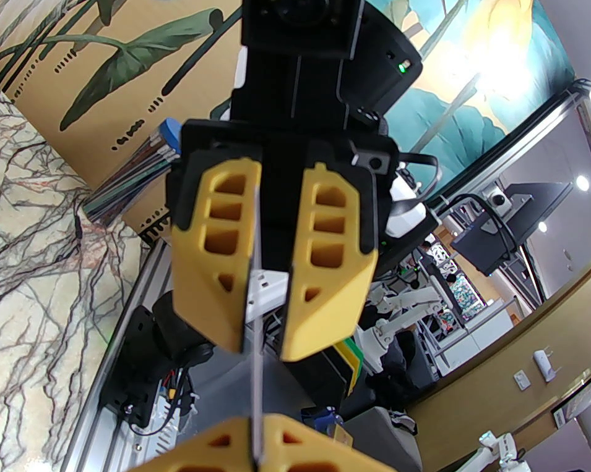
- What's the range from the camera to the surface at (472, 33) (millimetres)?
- 657 millimetres.
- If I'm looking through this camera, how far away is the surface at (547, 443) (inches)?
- 94.1 inches.
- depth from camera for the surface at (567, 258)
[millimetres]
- 4483 millimetres.
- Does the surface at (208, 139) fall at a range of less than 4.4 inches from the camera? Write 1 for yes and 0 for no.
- 0
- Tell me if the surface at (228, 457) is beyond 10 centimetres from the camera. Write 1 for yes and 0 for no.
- 0
